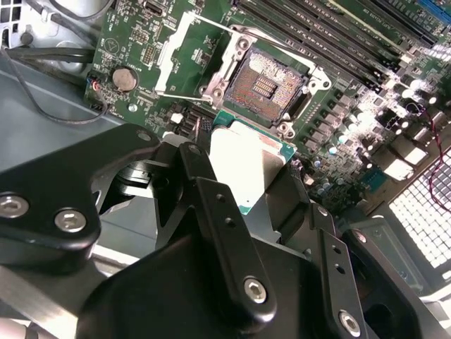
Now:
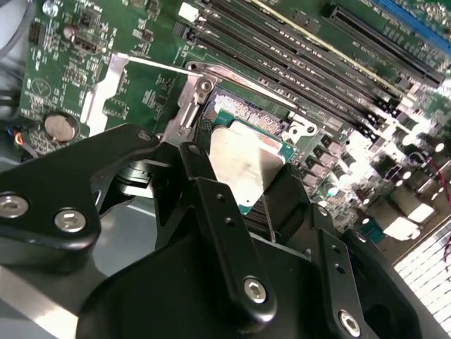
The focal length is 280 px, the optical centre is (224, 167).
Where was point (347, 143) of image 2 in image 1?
[356, 96]
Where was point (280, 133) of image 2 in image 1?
[301, 86]
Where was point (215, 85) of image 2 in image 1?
[251, 44]
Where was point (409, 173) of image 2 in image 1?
[406, 123]
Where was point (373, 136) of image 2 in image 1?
[377, 89]
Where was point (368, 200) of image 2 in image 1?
[371, 147]
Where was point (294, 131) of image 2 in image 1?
[313, 85]
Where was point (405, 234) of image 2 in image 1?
[402, 175]
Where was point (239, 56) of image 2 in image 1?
[271, 20]
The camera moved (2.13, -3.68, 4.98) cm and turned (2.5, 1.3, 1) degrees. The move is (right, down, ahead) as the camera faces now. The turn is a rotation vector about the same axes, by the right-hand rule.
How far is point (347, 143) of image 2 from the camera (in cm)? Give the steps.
In image 1: (356, 96)
Lens distortion: small
Corrected for the turn = (356, 96) rotated by (-2.5, -1.3, -1) degrees = (346, 107)
Parallax in y = 107 − 143 = -36 px
Pixels from centre = 107 − 167 = -60 px
Depth = (focal length × move down − pixels from centre × move ahead) / parallax = (280 × (-3.68) − (-60) × 4.98) / (-36) = (-1030.4 − (-298.8)) / (-36) = -731.6 / (-36) = 20.3 cm
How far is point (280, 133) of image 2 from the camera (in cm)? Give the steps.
In image 1: (301, 86)
Lens distortion: small
Corrected for the turn = (301, 86) rotated by (-2.5, -1.3, -1) degrees = (292, 98)
Parallax in y = 98 − 133 = -35 px
Pixels from centre = 98 − 167 = -69 px
Depth = (focal length × move down − pixels from centre × move ahead) / parallax = (280 × (-3.68) − (-69) × 4.98) / (-35) = (-1030.4 − (-343.62)) / (-35) = -686.78 / (-35) = 19.6 cm
